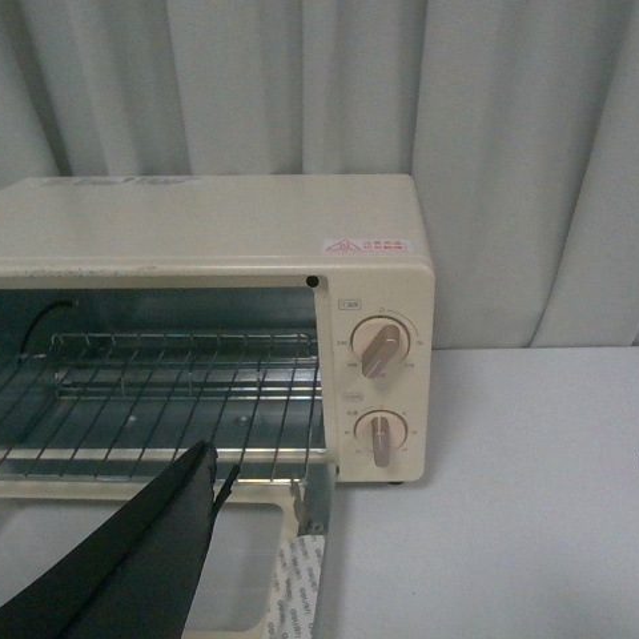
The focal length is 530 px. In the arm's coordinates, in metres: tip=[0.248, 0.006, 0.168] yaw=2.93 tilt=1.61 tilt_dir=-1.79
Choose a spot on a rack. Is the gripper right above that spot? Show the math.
Rack: pixel (33, 426)
Spot straight below the gripper: below the image
Error right in the image ~ -0.278 m
Error up in the image ~ 0.258 m
Image right, in the arm's axes = (cos(yaw), sin(yaw)) = (cos(2.93), sin(2.93)) = (-0.978, 0.210)
Image up, in the arm's axes = (-sin(yaw), cos(yaw)) = (-0.210, -0.978)
Move = error right * image right + error up * image up = -0.278 * (-0.978, 0.210) + 0.258 * (-0.210, -0.978) = (0.218, -0.311) m
Goal = tip + move = (0.248, 0.006) + (0.218, -0.311) = (0.466, -0.305) m
Length of the move = sqrt(0.218**2 + (-0.311)**2) = 0.380 m
Lined up (within 0.02 m)? 0.380 >= 0.02, so no
